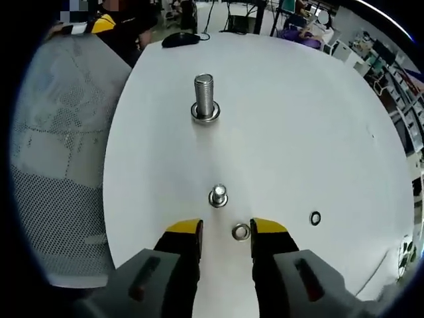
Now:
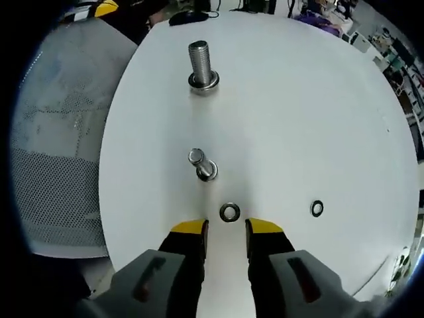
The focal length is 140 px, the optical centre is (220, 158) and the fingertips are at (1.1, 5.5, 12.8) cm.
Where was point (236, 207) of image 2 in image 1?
[245, 227]
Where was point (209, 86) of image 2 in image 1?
[211, 118]
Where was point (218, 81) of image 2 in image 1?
[219, 112]
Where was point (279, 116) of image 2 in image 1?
[275, 141]
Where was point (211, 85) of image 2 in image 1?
[213, 117]
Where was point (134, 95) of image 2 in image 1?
[134, 122]
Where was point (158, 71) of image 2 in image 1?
[156, 98]
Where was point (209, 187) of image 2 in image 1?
[220, 212]
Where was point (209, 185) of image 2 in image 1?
[220, 210]
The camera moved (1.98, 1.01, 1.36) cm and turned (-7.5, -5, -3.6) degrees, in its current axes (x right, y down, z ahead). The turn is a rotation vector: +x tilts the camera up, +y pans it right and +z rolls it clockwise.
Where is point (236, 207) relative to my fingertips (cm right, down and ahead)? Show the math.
Same point in image 1: (245, 227)
Lens distortion: too large to triangulate
Depth: about 12.7 cm
Right of the camera: about 1.5 cm
Down from the camera: about 4.7 cm
From the fingertips = (right, down, depth) - fingertips = (1.5, 4.7, 12.7) - (1.1, 5.5, 12.8) = (0.4, -0.8, -0.1) cm
Between the fingers? yes
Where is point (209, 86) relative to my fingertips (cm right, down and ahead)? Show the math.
Same point in image 1: (211, 118)
Lens distortion: too large to triangulate
Depth: about 14.4 cm
Right of the camera: about -1.2 cm
Down from the camera: about -8.2 cm
From the fingertips = (right, down, depth) - fingertips = (-1.2, -8.2, 14.4) - (1.1, 5.5, 12.8) = (-2.3, -13.7, 1.6) cm
Between the fingers? no
